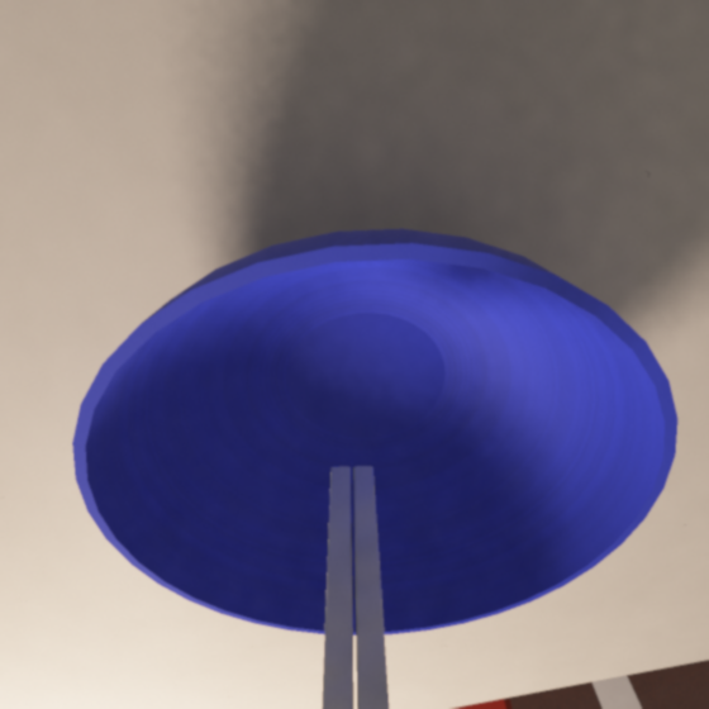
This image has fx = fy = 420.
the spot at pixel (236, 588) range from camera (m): 0.161
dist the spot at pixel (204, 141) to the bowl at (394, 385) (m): 0.110
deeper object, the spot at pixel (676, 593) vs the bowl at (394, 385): spot at pixel (676, 593)
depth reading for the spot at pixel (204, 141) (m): 0.124
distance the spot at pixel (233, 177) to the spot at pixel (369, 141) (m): 0.043
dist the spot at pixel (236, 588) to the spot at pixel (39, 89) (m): 0.175
